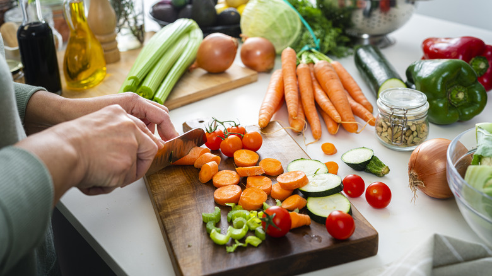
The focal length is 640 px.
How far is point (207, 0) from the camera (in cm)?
127.8
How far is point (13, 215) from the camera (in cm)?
65.2
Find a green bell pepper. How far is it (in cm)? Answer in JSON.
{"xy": [448, 89], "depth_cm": 99.4}
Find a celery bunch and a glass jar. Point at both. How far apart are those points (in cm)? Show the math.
Celery bunch: at (164, 60), depth ≈ 113.2 cm
Glass jar: at (402, 118), depth ≈ 92.2 cm
Difference in the image plane ≈ 38.5 cm
Depth difference = 113.2 - 92.2 = 21.0 cm
Total distance = √(difference in the image plane² + depth difference²) = √(38.5² + 21.0²) = 43.9 cm
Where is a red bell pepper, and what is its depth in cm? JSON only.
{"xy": [463, 53], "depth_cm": 108.2}
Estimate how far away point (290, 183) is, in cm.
81.7
